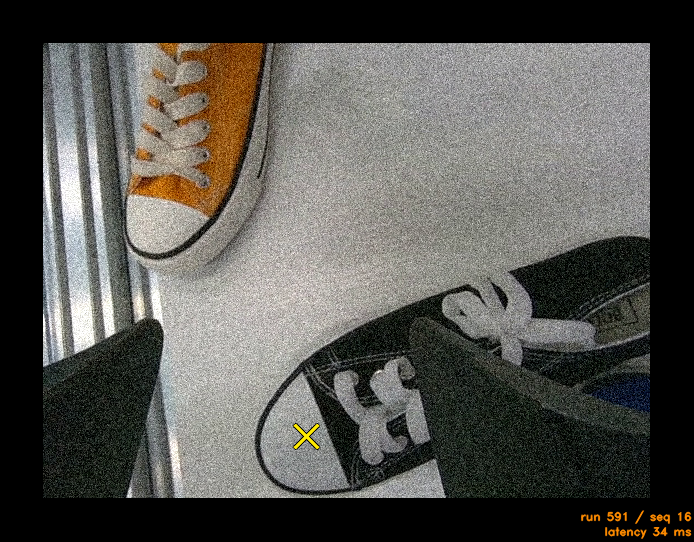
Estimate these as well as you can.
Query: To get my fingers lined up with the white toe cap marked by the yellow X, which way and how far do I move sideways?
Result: 1.0 centimetres right
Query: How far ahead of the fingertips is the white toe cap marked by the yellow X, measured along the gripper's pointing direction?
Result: Approx. 0.5 centimetres
